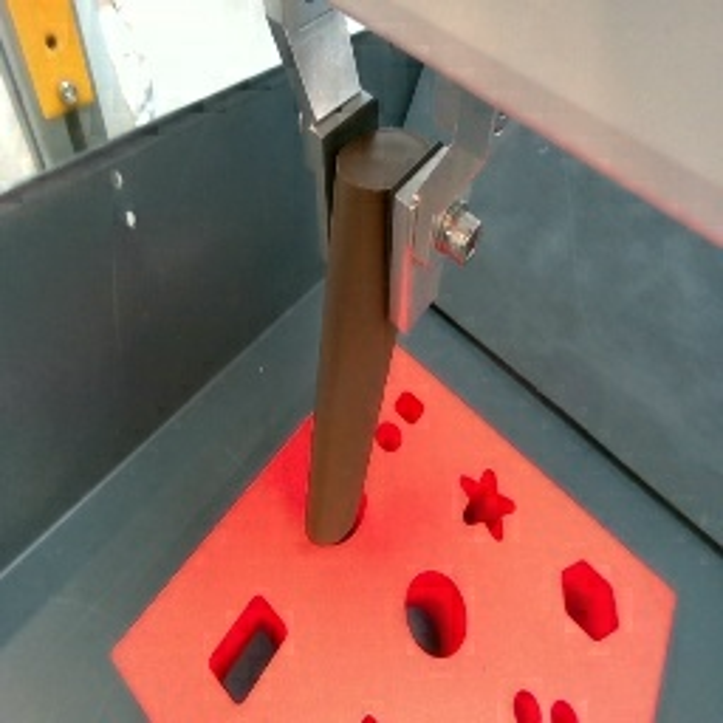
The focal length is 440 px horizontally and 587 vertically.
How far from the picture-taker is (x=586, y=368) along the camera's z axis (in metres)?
0.373

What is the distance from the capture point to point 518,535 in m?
0.272

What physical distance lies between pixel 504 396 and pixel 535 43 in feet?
1.128

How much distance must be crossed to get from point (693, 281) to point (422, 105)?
0.264m

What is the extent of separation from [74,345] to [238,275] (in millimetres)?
123

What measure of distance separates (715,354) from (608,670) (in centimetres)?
21.6

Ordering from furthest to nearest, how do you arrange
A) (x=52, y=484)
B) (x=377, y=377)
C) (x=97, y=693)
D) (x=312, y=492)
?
(x=52, y=484) > (x=97, y=693) > (x=312, y=492) > (x=377, y=377)

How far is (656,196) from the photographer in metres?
0.067

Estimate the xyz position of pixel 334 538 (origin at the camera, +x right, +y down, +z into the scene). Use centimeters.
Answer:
(-1.0, 7.0, 23.2)

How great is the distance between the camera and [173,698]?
20.6 cm

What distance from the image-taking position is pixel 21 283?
23.4cm

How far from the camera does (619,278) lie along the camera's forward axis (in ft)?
1.190

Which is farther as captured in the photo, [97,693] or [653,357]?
[653,357]

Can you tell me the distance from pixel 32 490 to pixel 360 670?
0.213 meters

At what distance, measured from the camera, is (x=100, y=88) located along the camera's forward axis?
0.280m

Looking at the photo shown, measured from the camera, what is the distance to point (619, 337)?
1.190ft

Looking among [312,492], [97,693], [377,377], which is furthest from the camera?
[97,693]

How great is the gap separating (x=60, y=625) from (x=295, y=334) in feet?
0.741

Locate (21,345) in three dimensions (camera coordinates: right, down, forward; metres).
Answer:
(-0.184, -0.006, 0.242)

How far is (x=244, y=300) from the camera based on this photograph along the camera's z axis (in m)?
0.361

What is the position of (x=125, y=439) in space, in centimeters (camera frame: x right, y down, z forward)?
(-16.1, 4.1, 30.9)

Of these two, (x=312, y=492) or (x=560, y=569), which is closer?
(x=312, y=492)

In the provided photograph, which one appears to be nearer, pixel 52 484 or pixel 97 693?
pixel 97 693
